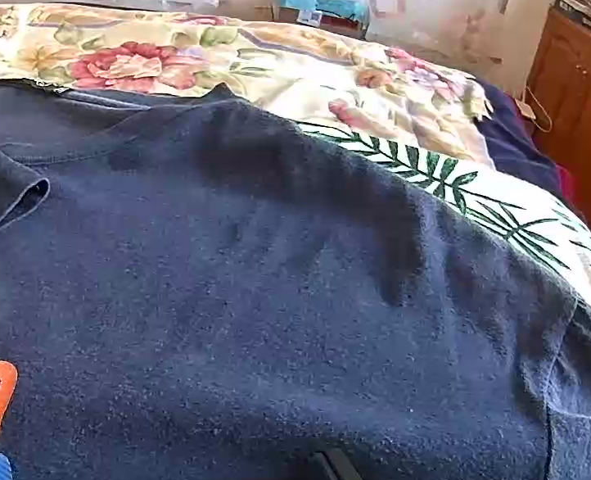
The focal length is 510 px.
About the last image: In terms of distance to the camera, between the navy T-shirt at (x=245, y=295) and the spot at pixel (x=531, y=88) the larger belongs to the spot at pixel (x=531, y=88).
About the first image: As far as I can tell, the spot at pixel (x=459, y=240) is 21.1 cm from the camera.
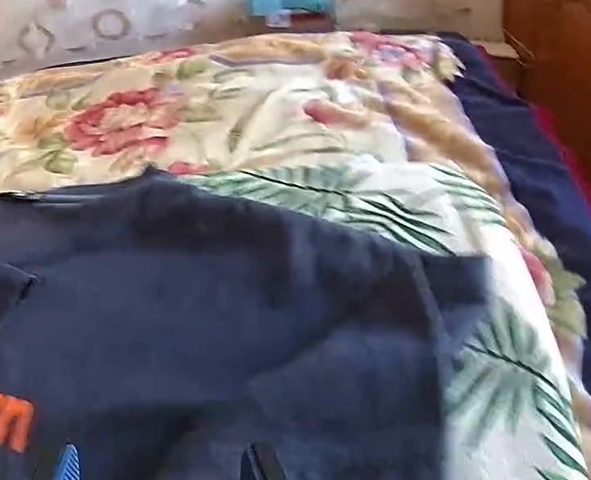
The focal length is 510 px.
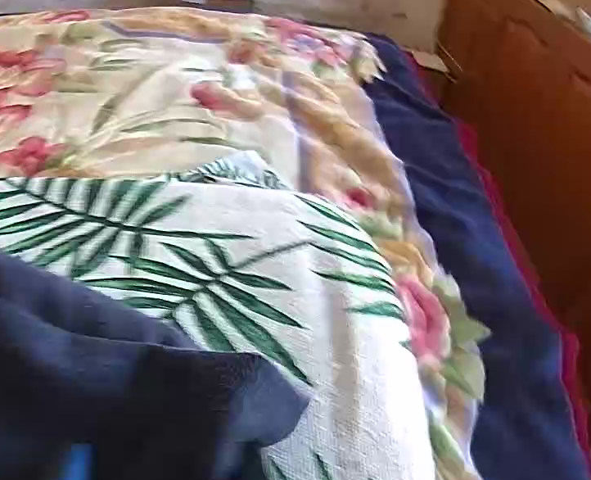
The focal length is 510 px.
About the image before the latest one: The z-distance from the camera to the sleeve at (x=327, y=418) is 18.3 cm.
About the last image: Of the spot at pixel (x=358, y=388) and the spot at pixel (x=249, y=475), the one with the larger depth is the spot at pixel (x=358, y=388).
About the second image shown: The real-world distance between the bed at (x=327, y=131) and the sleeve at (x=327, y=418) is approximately 74.8 cm.
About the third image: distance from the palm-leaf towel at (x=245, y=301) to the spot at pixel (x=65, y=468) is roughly 8.8 cm
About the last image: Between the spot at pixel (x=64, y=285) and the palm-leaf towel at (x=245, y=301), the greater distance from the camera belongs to the palm-leaf towel at (x=245, y=301).
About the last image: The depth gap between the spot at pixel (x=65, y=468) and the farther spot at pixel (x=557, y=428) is 37.2 cm.
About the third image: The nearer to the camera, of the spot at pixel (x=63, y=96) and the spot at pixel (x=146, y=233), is the spot at pixel (x=146, y=233).
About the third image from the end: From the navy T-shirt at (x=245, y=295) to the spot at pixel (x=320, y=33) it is 111.8 cm.
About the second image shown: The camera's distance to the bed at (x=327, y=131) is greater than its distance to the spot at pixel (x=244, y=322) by 64.8 cm.
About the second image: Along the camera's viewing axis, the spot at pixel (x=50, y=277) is 26.4 cm out.
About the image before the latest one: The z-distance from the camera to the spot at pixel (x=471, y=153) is 81.9 cm.
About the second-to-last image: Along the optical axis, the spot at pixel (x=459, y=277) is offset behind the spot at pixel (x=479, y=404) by 4.4 cm.
